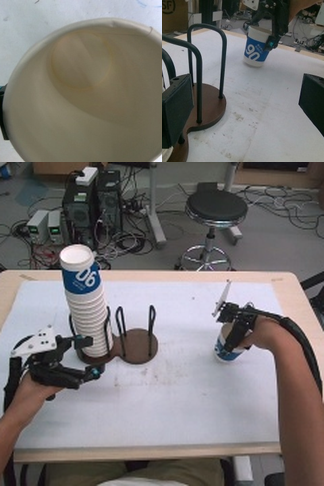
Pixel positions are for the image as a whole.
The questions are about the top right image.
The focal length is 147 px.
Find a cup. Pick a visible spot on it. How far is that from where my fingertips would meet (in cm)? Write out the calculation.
Where the fingertips would meet: at (246, 90), depth: about 11.4 cm
Cup: at (256, 51), depth: about 37.7 cm
Forward = object depth - fingertip depth = 37.7 - 11.4 = 26.3 cm
Right of the fingertips: about 4.8 cm
Down from the fingertips: about -8.5 cm
Straight-line distance = sqrt(forward^2 + right^2 + down^2) = sqrt(26.3^2 + 4.8^2 + (-8.5)^2) = 28.1 cm
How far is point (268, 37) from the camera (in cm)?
34.9
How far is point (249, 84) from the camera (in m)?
0.333
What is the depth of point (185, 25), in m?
2.606
